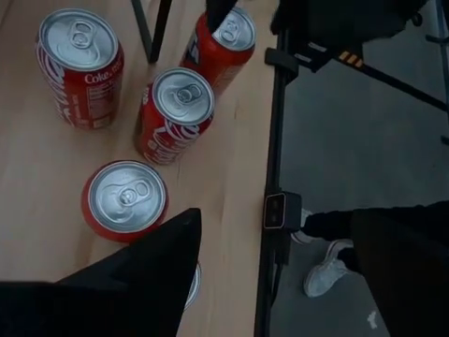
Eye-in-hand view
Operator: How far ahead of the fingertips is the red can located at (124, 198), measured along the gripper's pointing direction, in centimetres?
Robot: 10.7 centimetres
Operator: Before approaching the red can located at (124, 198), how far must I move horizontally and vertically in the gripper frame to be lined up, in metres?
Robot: 0.104 metres to the left and 0.040 metres down
